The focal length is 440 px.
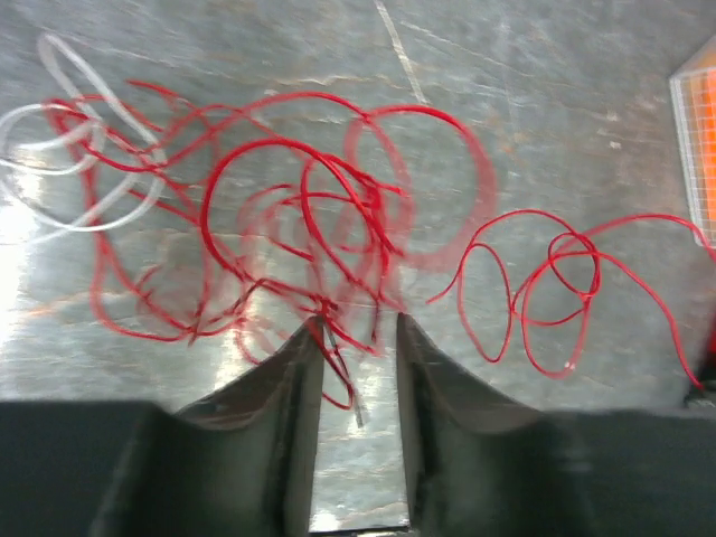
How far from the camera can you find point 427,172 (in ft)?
0.949

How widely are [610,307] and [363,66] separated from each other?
33.1 cm

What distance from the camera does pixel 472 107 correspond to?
299 mm

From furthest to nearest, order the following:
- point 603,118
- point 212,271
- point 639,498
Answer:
point 603,118, point 212,271, point 639,498

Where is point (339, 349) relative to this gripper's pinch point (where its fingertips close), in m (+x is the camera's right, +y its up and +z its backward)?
(-0.014, -0.031, -0.130)

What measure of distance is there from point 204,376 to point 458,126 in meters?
0.223

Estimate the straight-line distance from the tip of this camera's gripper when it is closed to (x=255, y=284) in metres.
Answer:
0.113

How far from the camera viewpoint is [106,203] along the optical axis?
0.665ft

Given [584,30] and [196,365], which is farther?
[584,30]

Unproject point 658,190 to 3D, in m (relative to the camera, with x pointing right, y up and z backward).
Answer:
(0.292, 0.078, -0.431)

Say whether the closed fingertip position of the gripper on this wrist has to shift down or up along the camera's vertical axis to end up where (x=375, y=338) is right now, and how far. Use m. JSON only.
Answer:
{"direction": "down", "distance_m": 0.026}

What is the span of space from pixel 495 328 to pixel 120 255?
0.871 ft

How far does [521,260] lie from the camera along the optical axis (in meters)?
0.349

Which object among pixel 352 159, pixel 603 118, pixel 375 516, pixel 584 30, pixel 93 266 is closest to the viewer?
pixel 93 266

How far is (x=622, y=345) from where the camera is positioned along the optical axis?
44.6cm

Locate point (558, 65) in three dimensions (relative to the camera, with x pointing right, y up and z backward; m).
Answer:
(0.149, 0.156, -0.333)

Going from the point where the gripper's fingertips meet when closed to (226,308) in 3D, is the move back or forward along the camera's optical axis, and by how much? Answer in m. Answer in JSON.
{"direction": "forward", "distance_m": 0.089}

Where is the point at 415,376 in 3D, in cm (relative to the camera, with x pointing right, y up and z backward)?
(1.1, -2.2, -9.2)

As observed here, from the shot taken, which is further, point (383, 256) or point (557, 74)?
point (557, 74)

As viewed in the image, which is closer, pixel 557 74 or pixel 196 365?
pixel 196 365

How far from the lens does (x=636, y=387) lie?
1.561 feet

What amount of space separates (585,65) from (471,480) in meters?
0.388

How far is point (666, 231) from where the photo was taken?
17.78 inches

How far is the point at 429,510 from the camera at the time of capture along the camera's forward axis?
0.070 meters

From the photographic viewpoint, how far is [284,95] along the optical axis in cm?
23.5

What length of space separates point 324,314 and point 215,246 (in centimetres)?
7.8

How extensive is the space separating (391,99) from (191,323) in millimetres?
174
